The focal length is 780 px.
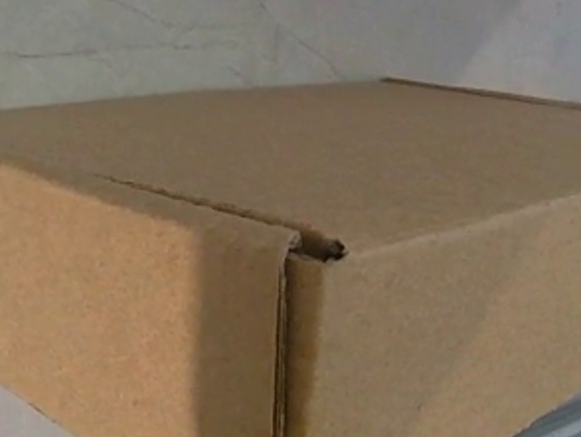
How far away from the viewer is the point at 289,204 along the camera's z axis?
103mm

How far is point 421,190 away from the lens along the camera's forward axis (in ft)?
0.386

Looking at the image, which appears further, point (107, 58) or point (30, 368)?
point (107, 58)

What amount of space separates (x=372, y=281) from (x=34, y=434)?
172 millimetres

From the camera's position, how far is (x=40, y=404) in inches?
5.02

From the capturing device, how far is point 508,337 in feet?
0.396

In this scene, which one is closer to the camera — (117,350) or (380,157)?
(117,350)

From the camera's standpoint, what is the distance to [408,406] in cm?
10.4

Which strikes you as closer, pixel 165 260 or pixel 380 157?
pixel 165 260

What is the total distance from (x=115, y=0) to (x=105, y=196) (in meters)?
0.125

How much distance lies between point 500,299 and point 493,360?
0.036 feet

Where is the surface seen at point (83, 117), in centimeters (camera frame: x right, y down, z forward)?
(-4.8, -2.3, 17.9)

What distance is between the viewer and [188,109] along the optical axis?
0.198 meters

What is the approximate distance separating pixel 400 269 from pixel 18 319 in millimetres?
68

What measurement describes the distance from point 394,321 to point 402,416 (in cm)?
1.7

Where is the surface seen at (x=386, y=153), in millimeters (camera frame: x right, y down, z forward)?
(18, -12, 147)

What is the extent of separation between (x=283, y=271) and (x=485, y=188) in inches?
2.00

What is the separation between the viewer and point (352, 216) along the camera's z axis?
0.100 metres

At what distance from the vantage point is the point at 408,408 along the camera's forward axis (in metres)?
0.103

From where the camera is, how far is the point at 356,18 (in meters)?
0.290

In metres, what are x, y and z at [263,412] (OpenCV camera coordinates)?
(-0.003, 0.022, 0.089)

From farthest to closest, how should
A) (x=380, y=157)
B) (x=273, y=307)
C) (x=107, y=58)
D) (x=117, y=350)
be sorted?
(x=107, y=58)
(x=380, y=157)
(x=117, y=350)
(x=273, y=307)

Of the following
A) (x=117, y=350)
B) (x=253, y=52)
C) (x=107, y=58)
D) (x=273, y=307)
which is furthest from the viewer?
(x=253, y=52)
